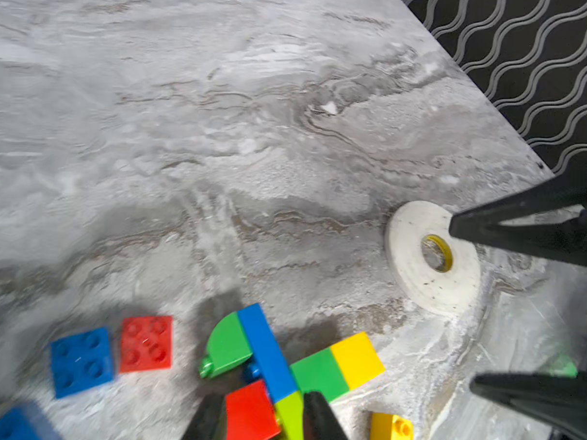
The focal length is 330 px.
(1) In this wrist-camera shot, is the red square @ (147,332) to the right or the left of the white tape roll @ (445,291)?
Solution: left
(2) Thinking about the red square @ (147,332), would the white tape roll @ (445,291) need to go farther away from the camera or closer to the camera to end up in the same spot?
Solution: closer
